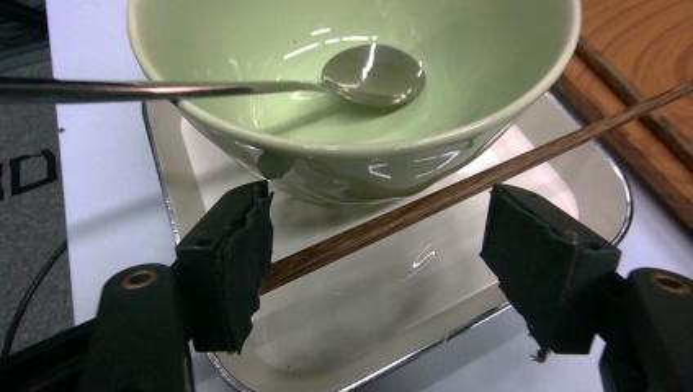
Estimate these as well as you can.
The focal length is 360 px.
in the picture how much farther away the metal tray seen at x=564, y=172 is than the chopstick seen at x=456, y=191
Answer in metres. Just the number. 0.029
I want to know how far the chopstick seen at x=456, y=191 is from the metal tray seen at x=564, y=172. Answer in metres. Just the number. 0.060
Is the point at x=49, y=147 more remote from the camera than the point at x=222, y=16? yes
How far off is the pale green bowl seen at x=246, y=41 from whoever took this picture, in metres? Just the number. 0.137
